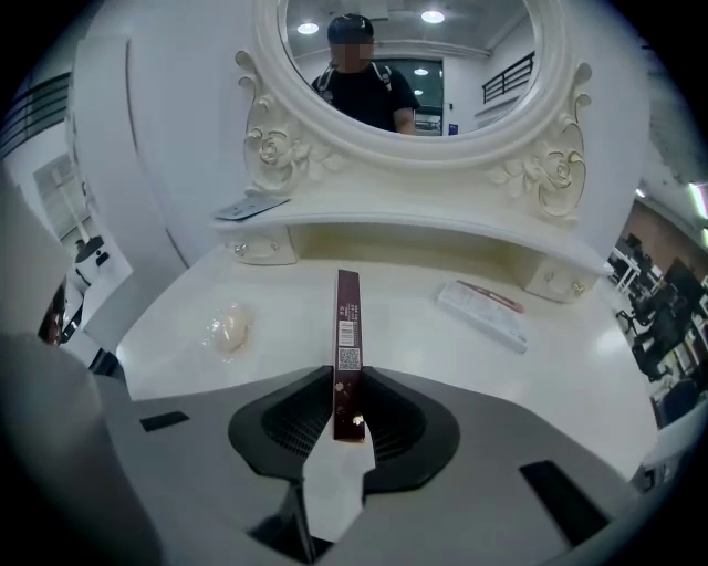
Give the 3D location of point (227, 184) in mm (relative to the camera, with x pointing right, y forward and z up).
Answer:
(-346, 359, 275)

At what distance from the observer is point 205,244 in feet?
1.758

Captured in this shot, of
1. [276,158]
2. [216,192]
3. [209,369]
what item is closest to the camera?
[209,369]

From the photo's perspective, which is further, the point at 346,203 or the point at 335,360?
the point at 346,203

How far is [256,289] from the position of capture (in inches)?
9.41

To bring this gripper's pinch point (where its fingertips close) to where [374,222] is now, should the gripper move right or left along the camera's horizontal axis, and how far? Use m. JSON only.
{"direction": "right", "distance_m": 0.034}

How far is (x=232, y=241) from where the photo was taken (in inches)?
10.04

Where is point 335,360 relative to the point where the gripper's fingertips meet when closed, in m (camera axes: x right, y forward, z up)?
(-0.004, 0.003, -0.001)

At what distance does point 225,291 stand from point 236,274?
44 mm

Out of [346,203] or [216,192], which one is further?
[216,192]

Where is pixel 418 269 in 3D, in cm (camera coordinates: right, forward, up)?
(10.5, 25.2, 2.2)

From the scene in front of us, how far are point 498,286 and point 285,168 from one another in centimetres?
42.3

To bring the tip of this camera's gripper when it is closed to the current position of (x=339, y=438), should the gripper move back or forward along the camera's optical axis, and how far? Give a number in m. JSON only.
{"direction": "back", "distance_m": 0.021}

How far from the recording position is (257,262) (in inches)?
10.91

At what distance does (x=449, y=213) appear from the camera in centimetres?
19.1

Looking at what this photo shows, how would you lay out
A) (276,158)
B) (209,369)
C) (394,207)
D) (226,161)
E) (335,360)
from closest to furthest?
(335,360), (209,369), (394,207), (276,158), (226,161)

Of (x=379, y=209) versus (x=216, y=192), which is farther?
(x=216, y=192)

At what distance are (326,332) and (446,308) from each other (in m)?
0.147

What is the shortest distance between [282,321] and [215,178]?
1.607ft

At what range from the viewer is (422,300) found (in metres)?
0.204

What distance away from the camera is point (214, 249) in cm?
37.3

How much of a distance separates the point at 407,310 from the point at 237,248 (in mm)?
286

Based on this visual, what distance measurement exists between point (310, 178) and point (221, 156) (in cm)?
29.9

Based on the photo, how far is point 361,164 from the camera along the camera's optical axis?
0.245m

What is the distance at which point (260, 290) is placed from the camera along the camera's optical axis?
0.237m

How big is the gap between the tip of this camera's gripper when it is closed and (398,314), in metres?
0.105

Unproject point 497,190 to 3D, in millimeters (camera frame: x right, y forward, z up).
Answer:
(243, 205, 155)
